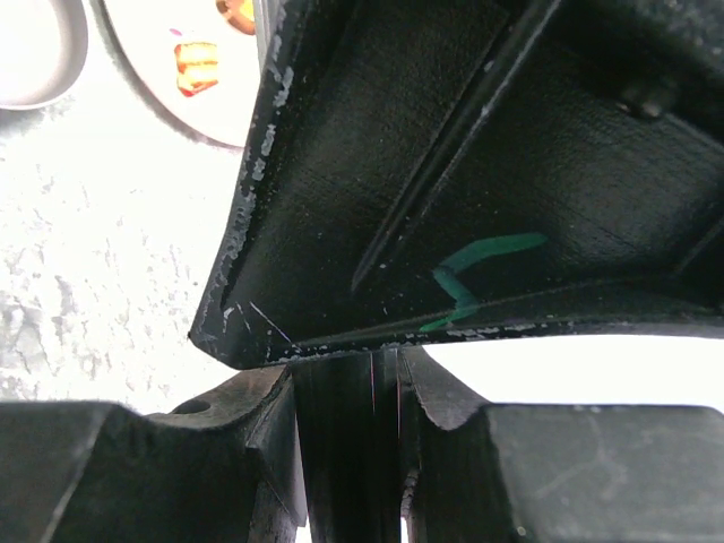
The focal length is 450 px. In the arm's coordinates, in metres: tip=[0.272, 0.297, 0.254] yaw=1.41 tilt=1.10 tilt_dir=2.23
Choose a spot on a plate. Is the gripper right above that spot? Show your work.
Plate: at (149, 27)
Where the gripper would land: (73, 259)
Offset right in the image: about 0.059 m
Offset up in the image: about 0.157 m
Image right, in the arm's axes = (cos(yaw), sin(yaw)) = (cos(1.41), sin(1.41)) = (0.160, 0.987)
Image up, in the arm's axes = (-sin(yaw), cos(yaw)) = (-0.987, 0.160)
Move = offset right * image right + offset up * image up = 0.059 * (0.160, 0.987) + 0.157 * (-0.987, 0.160) = (-0.146, 0.083) m
Target = tip + move = (0.272, 0.297) + (-0.146, 0.083) = (0.126, 0.380) m
Length of the move = sqrt((-0.146)^2 + 0.083^2) = 0.168 m
Lined up (within 0.02 m)? 0.168 >= 0.02, so no
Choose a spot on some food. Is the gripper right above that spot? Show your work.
Food: at (197, 57)
Where the gripper would land: (73, 259)
Offset right in the image: about 0.093 m
Offset up in the image: about 0.145 m
Image right, in the arm's axes = (cos(yaw), sin(yaw)) = (cos(1.41), sin(1.41)) = (0.160, 0.987)
Image up, in the arm's axes = (-sin(yaw), cos(yaw)) = (-0.987, 0.160)
Move = offset right * image right + offset up * image up = 0.093 * (0.160, 0.987) + 0.145 * (-0.987, 0.160) = (-0.128, 0.115) m
Target = tip + move = (0.272, 0.297) + (-0.128, 0.115) = (0.144, 0.412) m
Length of the move = sqrt((-0.128)^2 + 0.115^2) = 0.172 m
Lined up (within 0.02 m)? 0.172 >= 0.02, so no
